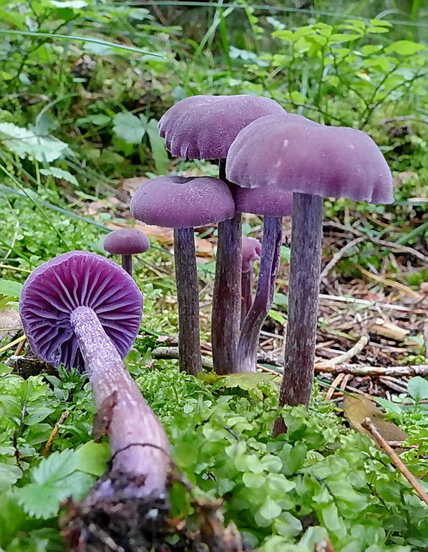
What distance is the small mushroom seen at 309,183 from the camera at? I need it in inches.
It's about 6.5 inches away.

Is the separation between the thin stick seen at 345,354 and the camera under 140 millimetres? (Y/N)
N

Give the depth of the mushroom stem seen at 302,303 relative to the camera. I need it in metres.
I'd say 0.186 metres.

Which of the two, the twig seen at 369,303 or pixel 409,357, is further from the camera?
My answer is the twig seen at 369,303.

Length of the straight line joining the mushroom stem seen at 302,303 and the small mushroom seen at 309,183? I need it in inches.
My estimate is 1.3 inches.

